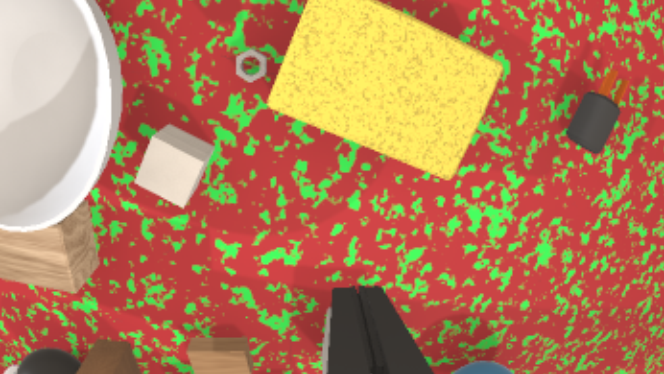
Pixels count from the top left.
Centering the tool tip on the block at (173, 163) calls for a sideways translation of 85 mm left.
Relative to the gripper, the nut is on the left.
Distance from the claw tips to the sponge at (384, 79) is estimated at 102 mm.
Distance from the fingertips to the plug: 189 mm.
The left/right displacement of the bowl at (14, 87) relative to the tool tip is 205 mm left.
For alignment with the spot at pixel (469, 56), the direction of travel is right.
